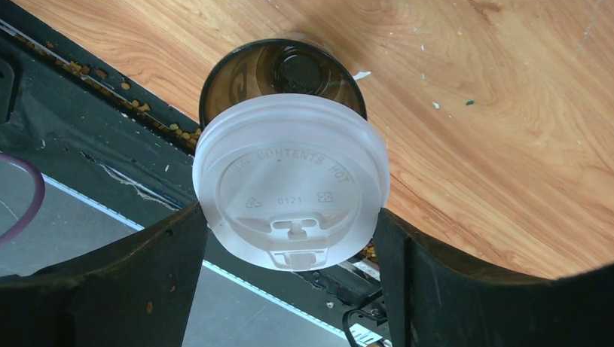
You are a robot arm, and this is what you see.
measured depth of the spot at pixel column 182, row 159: 30.3 centimeters
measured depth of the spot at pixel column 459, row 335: 6.5 centimeters
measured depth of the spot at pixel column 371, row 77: 24.4 centimeters
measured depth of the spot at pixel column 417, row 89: 24.6 centimeters
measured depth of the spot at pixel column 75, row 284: 6.1 centimeters
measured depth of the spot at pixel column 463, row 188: 29.4 centimeters
